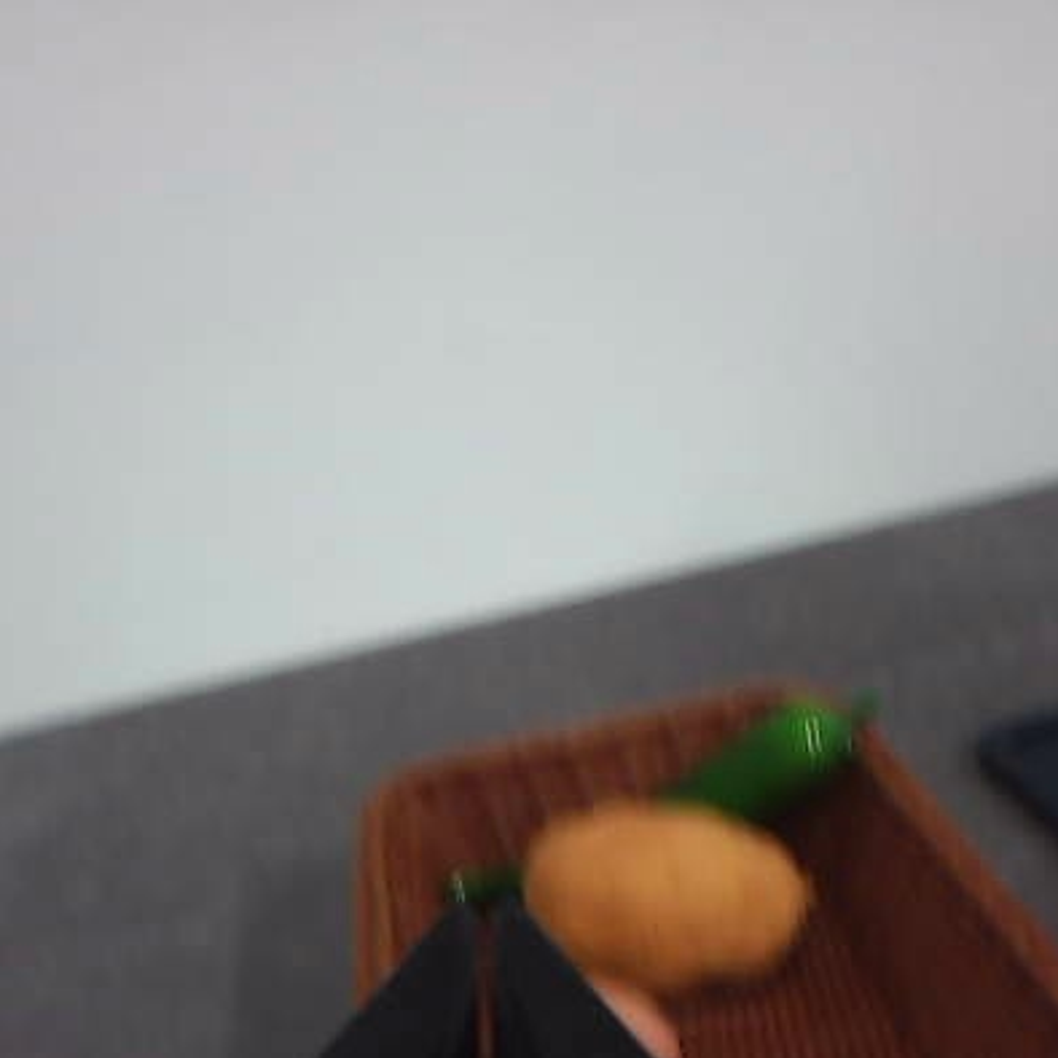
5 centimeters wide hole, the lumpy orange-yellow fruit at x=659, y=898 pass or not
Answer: No
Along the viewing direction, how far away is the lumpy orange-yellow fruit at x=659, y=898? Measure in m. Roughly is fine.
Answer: I'd say 0.39 meters.
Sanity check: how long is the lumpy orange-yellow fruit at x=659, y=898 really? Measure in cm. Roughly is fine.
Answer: I make the lumpy orange-yellow fruit at x=659, y=898 about 9 centimeters.
